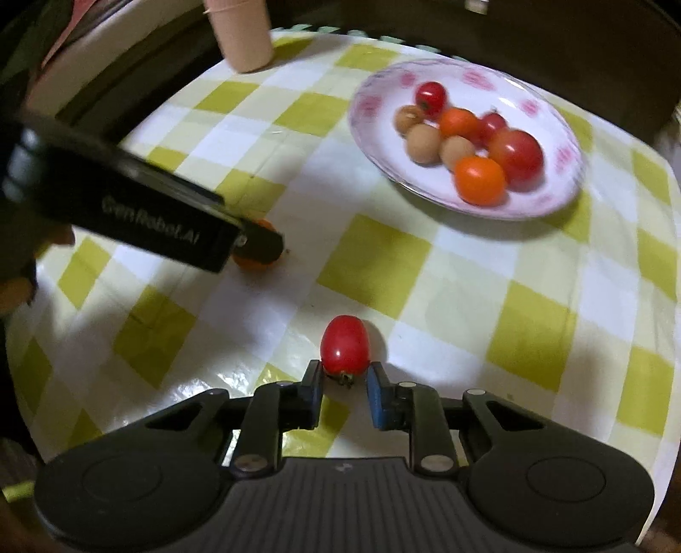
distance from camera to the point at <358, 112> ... 20.7 centimeters
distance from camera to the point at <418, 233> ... 20.0 centimeters
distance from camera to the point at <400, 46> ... 27.9 centimeters
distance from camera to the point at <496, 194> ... 17.2 centimeters
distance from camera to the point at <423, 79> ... 23.0 centimeters
